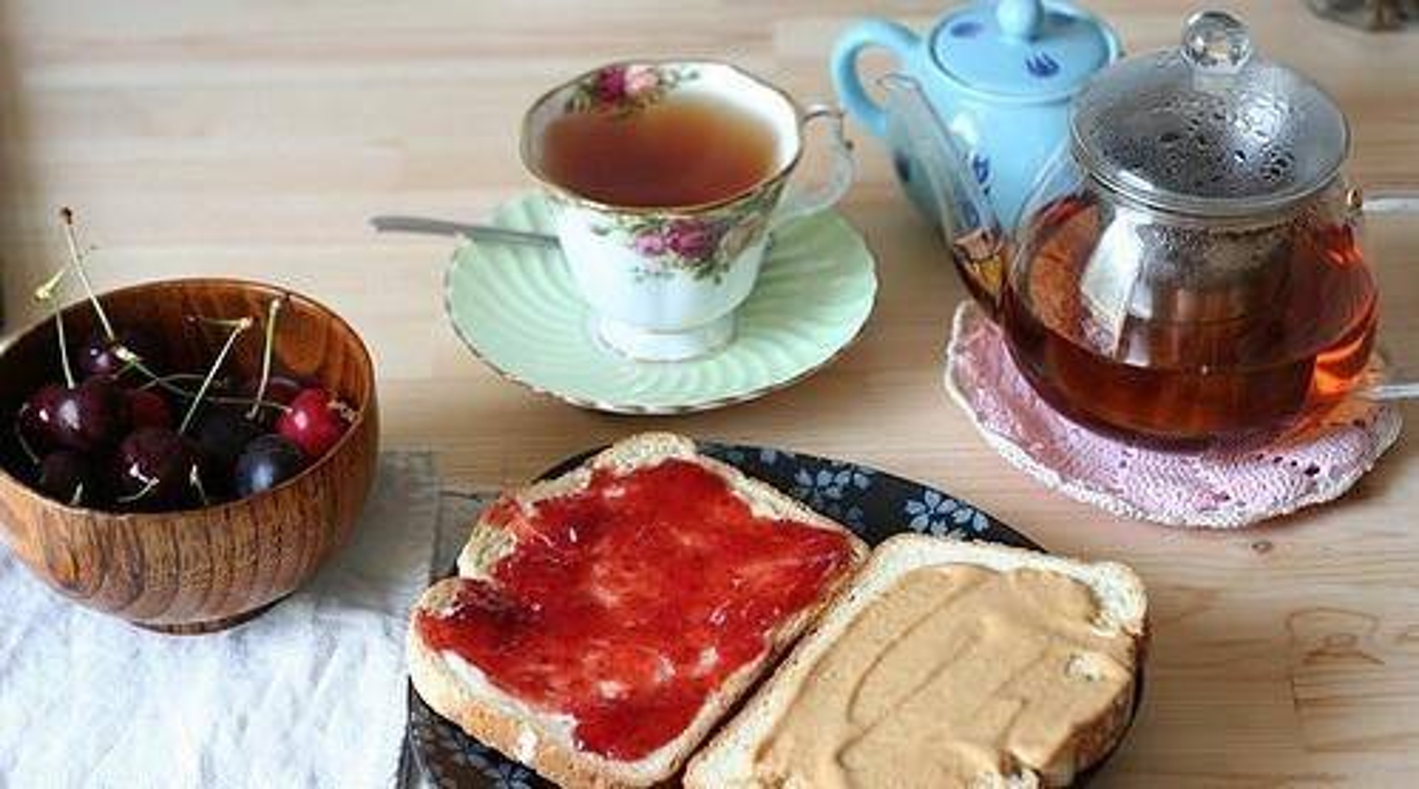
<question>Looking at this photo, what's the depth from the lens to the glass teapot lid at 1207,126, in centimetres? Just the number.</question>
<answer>91.5</answer>
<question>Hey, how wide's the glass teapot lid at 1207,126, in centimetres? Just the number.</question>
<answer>8.0</answer>
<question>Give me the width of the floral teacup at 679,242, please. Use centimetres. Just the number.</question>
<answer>9.5</answer>
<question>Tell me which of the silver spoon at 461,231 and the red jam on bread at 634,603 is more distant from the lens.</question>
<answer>silver spoon</answer>
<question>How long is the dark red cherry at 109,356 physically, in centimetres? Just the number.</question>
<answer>2.5</answer>
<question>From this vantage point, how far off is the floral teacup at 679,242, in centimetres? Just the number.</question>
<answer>95.8</answer>
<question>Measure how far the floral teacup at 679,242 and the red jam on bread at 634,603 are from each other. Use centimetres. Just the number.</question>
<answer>13.8</answer>
